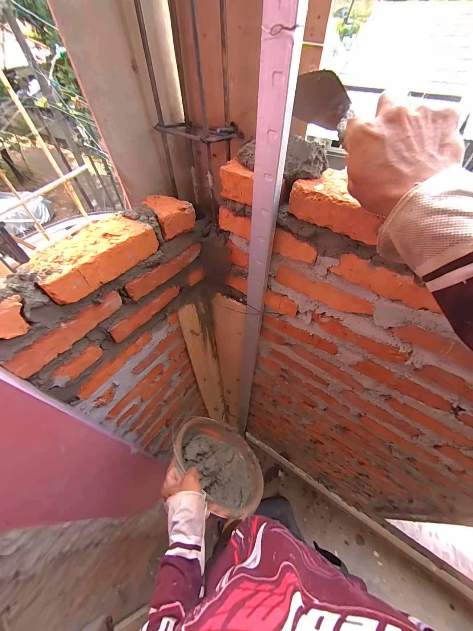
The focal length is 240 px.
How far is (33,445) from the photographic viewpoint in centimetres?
37.2

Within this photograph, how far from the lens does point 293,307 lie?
0.533 metres

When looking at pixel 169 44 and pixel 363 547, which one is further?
pixel 363 547

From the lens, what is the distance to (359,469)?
1004mm

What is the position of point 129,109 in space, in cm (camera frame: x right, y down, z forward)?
(-18.3, -35.4, 41.5)

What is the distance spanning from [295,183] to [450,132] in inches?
7.40

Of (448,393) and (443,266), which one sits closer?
(443,266)

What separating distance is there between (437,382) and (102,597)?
161.0 cm

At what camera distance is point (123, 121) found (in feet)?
1.361

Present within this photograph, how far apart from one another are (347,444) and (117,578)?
1.264 metres

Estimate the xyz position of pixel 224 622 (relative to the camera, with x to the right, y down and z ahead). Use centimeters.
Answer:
(-1.0, 25.6, 20.1)

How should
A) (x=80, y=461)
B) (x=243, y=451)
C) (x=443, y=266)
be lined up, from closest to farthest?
(x=443, y=266), (x=80, y=461), (x=243, y=451)

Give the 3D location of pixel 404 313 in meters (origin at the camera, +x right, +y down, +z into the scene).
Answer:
(0.276, -0.004, 0.396)

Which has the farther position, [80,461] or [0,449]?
[80,461]

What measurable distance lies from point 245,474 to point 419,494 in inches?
25.09

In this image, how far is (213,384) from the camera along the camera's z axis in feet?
3.705

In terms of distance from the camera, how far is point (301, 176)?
369 mm

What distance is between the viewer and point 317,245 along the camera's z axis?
15.74 inches

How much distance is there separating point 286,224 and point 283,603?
1.450 ft

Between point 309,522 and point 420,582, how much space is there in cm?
68.4

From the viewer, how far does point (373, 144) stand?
0.215 m

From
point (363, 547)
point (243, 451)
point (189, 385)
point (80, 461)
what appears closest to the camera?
point (80, 461)

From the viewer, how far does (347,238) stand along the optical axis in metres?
0.364
